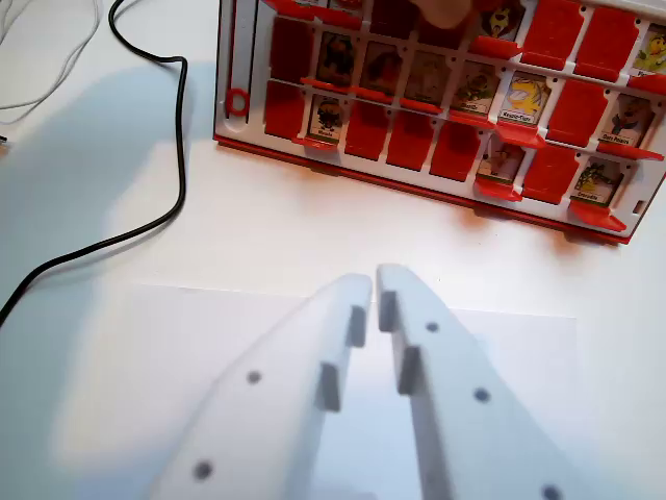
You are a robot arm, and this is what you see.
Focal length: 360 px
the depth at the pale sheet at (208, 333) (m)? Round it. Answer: 0.23
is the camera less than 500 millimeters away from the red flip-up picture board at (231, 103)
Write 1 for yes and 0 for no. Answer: 1
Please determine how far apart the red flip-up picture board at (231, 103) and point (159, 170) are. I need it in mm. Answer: 78
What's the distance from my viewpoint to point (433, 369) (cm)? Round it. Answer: 7
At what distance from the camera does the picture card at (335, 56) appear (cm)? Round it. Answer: 24
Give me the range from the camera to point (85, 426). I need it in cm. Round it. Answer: 21
